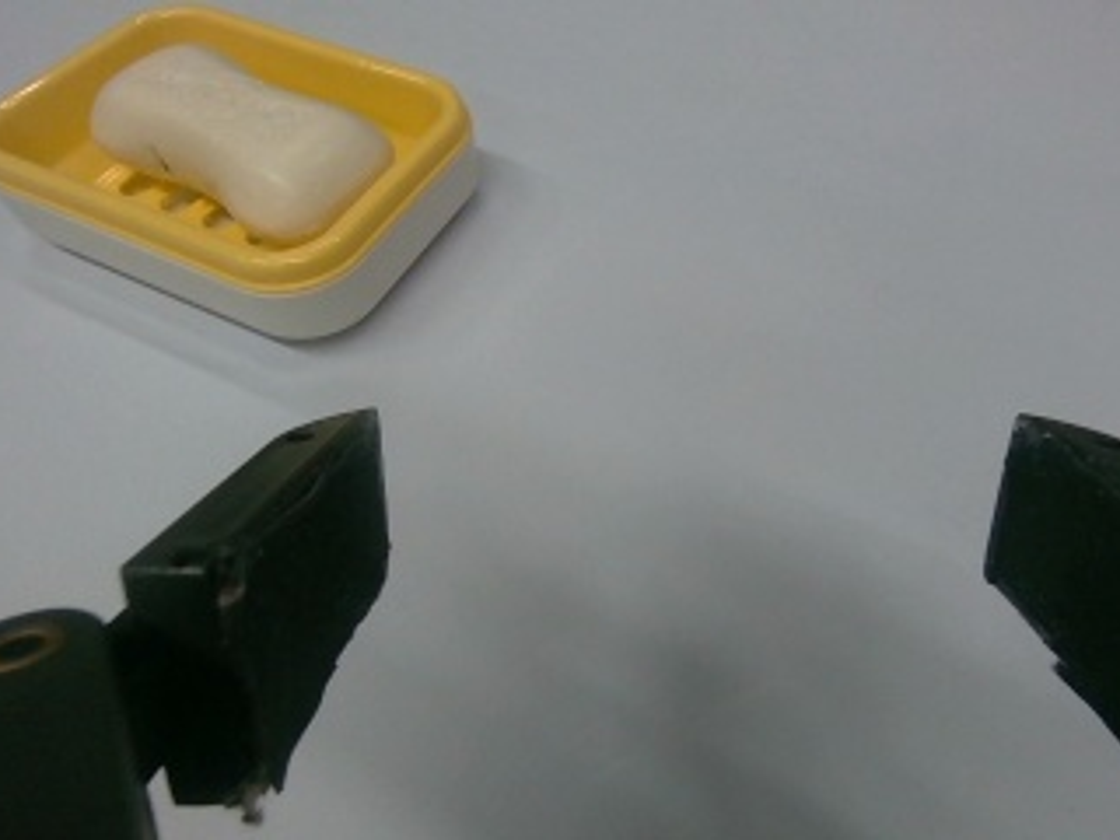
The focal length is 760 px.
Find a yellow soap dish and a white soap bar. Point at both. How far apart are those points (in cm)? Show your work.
Yellow soap dish: pixel (295, 288), depth ≈ 19.5 cm
White soap bar: pixel (197, 124), depth ≈ 21.5 cm
Difference in the image plane ≈ 6.2 cm
Depth difference = 21.5 − 19.5 = 2.0 cm
Total distance = √(difference in the image plane² + depth difference²) = √(6.2² + 2.0²) = 6.5 cm
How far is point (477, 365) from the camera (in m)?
0.220
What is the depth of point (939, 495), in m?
0.200
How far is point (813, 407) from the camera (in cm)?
21.4
